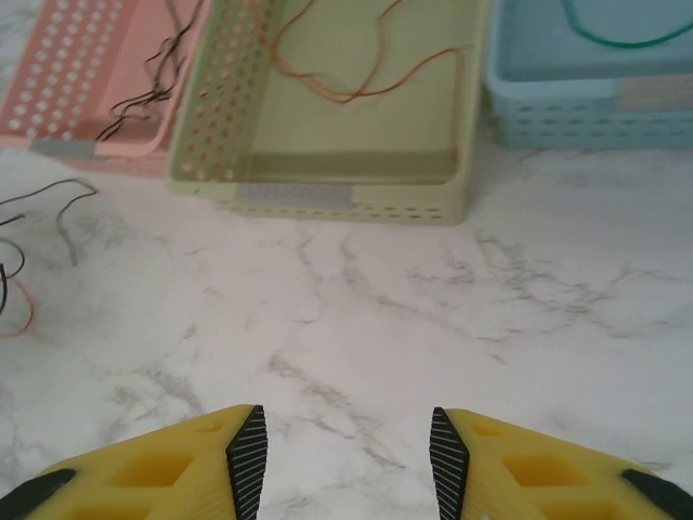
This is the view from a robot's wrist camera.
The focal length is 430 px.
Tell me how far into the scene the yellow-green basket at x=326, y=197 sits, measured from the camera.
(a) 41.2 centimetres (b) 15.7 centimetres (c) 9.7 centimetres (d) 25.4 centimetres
d
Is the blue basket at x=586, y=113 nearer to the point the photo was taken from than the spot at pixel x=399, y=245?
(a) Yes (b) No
a
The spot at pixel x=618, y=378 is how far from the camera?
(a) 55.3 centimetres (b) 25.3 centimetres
b
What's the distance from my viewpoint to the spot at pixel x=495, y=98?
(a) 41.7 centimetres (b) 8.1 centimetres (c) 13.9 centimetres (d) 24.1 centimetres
d
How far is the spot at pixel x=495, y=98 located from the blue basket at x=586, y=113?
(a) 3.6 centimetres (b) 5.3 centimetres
b
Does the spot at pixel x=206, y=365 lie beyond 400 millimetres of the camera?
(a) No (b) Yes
a
